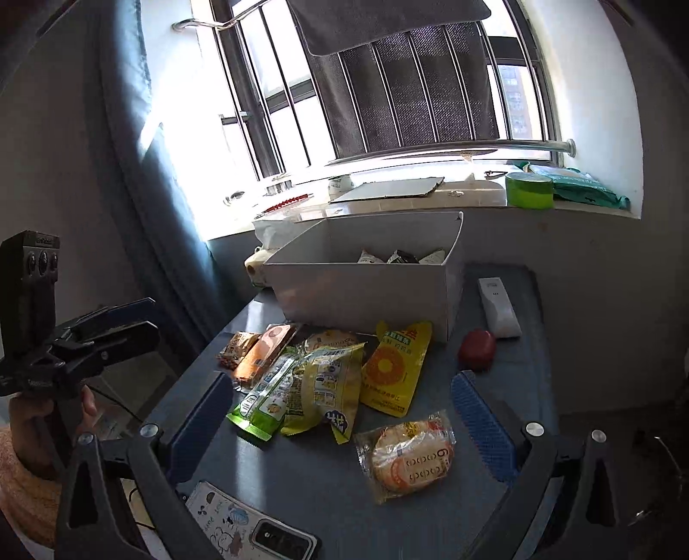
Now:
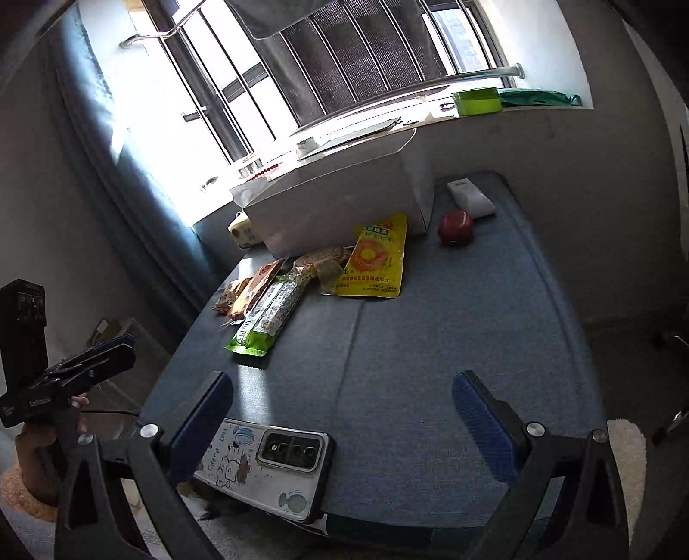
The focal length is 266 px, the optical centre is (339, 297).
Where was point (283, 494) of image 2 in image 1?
out of view
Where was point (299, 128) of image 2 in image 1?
[337, 160]
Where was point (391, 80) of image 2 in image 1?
[440, 131]
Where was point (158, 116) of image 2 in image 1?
[195, 115]
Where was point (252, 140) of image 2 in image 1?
[286, 159]
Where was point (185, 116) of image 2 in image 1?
[223, 119]
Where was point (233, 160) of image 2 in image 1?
[262, 176]
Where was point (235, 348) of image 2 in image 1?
[238, 420]
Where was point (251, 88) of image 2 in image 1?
[295, 104]
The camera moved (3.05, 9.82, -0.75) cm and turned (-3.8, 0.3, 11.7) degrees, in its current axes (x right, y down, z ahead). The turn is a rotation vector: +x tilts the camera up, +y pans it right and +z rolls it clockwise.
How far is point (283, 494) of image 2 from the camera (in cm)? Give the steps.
In image 1: out of view, so can't triangulate
Depth by eye ≈ 15.5 cm
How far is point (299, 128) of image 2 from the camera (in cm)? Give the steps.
In image 1: (337, 160)
Lens distortion: too large to triangulate
Depth by eye ≈ 87.6 cm
